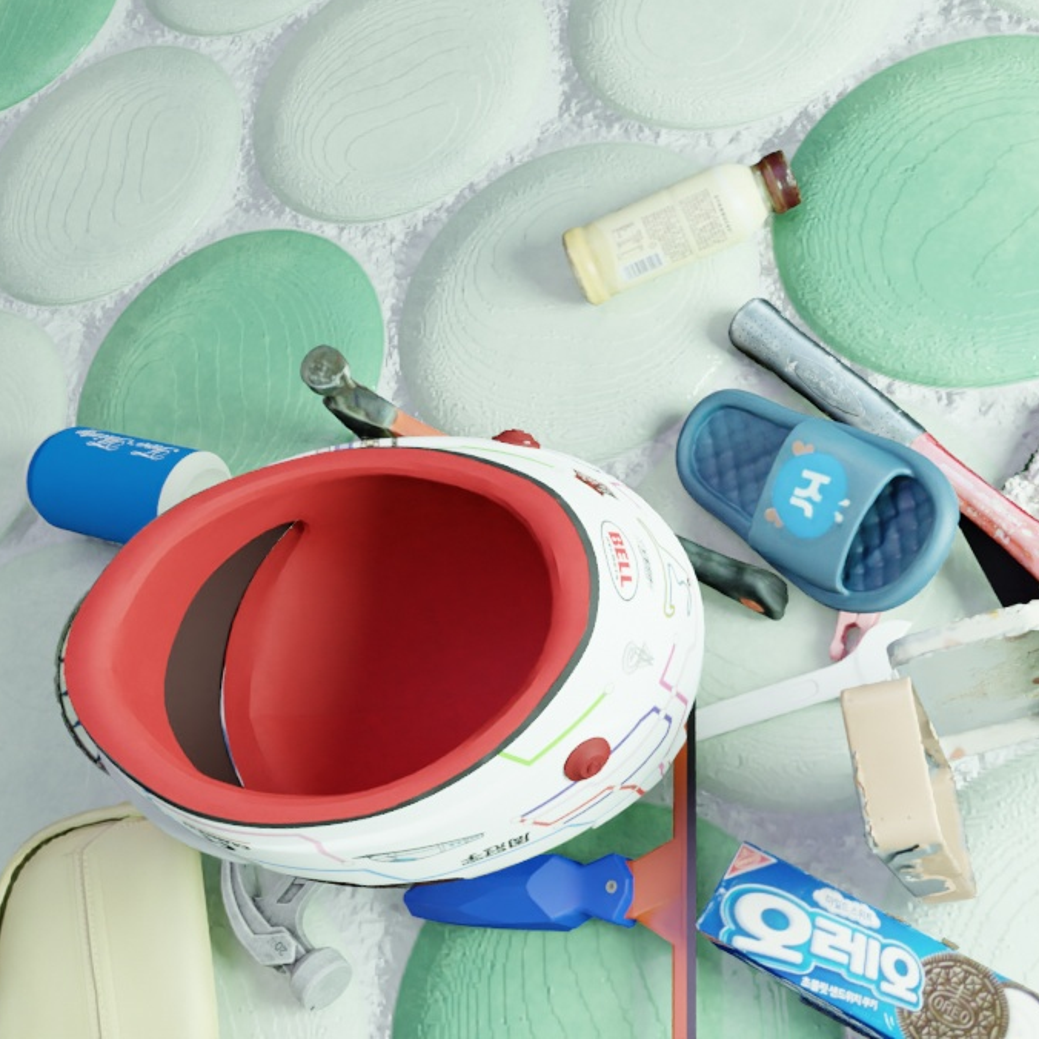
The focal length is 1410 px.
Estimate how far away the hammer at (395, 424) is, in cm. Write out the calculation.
Opposite edges: (299, 368), (784, 614)
Physical size across the line of sight ≈ 34.6 cm
Size in pixels = √((784 − 299)² + (614 − 368)²) = 544 px
Distance from the camera = focal length × physical size / size in pixels = 1410 × 34.6 / 544 = 89.7 cm
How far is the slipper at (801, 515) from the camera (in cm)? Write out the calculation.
Opposite edges: (679, 433), (942, 565)
Physical size across the line of sight ≈ 17.4 cm
Size in pixels = √((942 − 679)² + (565 − 433)²) = 294 px
Distance from the camera = focal length × physical size / size in pixels = 1410 × 17.4 / 294 = 83.4 cm
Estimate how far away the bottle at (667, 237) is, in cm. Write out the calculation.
Opposite edges: (572, 273), (794, 177)
Physical size across the line of sight ≈ 16.6 cm
Size in pixels = √((794 − 572)² + (273 − 177)²) = 242 px
Distance from the camera = focal length × physical size / size in pixels = 1410 × 16.6 / 242 = 96.7 cm
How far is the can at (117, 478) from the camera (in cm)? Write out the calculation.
Opposite edges: (42, 442), (226, 479)
Physical size across the line of sight ≈ 13.8 cm
Size in pixels = √((226 − 42)² + (479 − 442)²) = 188 px
Distance from the camera = focal length × physical size / size in pixels = 1410 × 13.8 / 188 = 103.5 cm
